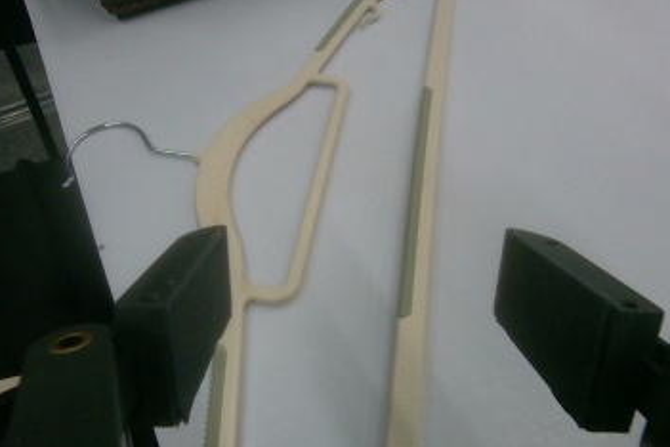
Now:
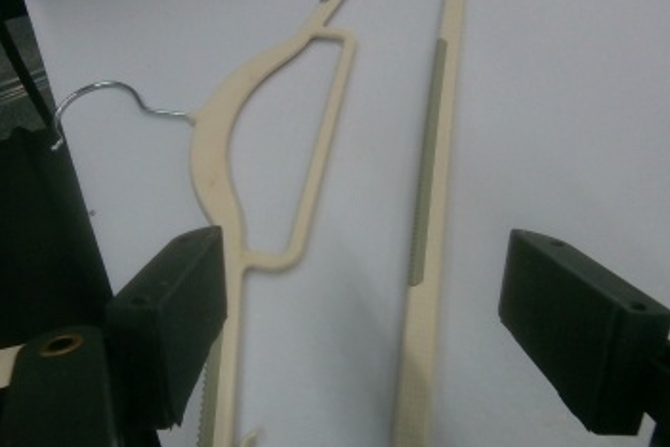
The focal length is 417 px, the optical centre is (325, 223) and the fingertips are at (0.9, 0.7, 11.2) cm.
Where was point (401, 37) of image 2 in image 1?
[390, 84]
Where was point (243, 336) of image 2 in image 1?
[245, 367]
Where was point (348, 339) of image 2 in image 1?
[342, 368]
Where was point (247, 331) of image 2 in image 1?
[248, 362]
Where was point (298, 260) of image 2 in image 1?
[296, 292]
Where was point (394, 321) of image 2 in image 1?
[384, 356]
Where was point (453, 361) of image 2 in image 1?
[439, 388]
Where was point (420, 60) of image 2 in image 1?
[408, 106]
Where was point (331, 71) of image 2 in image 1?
[325, 115]
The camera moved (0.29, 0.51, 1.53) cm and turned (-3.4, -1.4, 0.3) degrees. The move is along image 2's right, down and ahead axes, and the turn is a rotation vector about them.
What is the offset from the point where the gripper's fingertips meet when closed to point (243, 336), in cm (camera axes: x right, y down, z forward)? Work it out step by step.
Match in image 1: (245, 367)
Lens distortion: small, but the point shifts too little to triangulate reliably
Depth ≈ 16.5 cm
Right of the camera = (x - centre x) × depth / focal length = (243 - 325) × 16.5 / 417 = -3.2 cm
Down from the camera = (y - centre y) × depth / focal length = (336 - 223) × 16.5 / 417 = 4.5 cm
Offset = (right, down, depth) - fingertips = (-3.2, 4.5, 16.5) - (0.9, 0.7, 11.2) = (-4.1, 3.8, 5.3) cm
Would the fingertips close on that exact spot? no
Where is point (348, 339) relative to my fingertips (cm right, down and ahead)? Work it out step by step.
Match in image 1: (342, 368)
Lens distortion: small
Corrected for the turn = (342, 368) rotated by (3.4, 1.4, -0.3) degrees = (352, 341)
Disparity in x = 352 - 348 = 4 px, too small to triangulate
Depth ≈ 16.2 cm
Right of the camera = (x - centre x) × depth / focal length = (348 - 325) × 16.2 / 417 = 0.9 cm
Down from the camera = (y - centre y) × depth / focal length = (339 - 223) × 16.2 / 417 = 4.5 cm
Offset = (right, down, depth) - fingertips = (0.9, 4.5, 16.2) - (0.9, 0.7, 11.2) = (0.0, 3.8, 5.0) cm
Would the fingertips close on that exact spot? no
